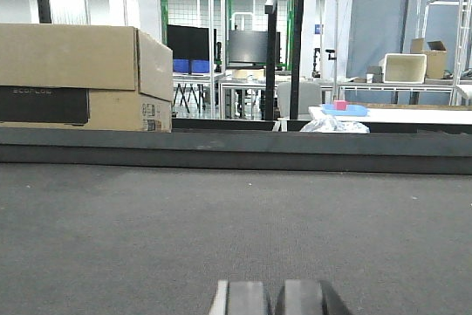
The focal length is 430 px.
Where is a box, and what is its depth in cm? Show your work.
Location: (64, 76)
Endpoints: (81, 128), (84, 25)
Span in pixels = sqrt((84 - 81)^2 + (128 - 25)^2) = 103 px
Physical span ≈ 21.2 cm
Distance = focal length * physical span / span in pixels = 430 * 21.2 / 103 = 88.5 cm
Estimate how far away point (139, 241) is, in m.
0.57
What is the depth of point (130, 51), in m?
0.90
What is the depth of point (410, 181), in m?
0.87
